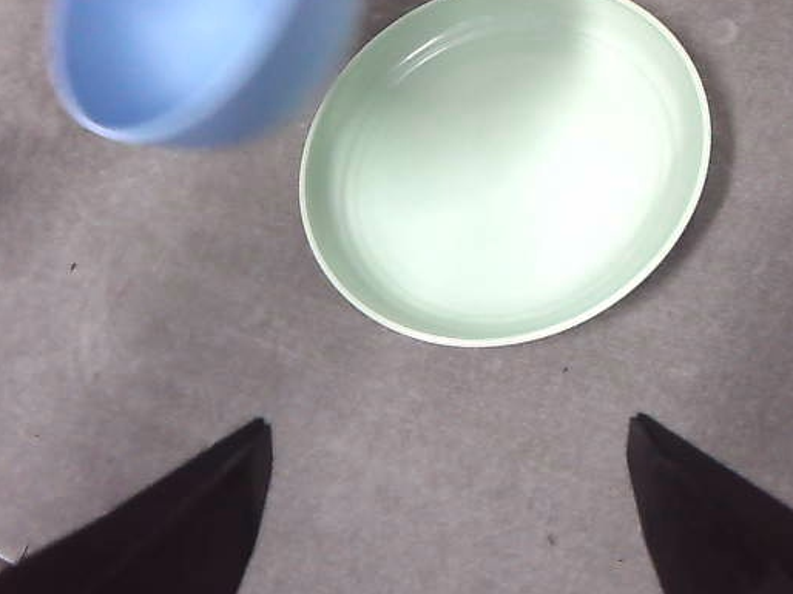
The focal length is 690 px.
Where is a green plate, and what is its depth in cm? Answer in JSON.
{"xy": [506, 159], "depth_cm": 35.3}
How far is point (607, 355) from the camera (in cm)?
30.8
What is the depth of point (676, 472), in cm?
9.9
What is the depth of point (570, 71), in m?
0.36
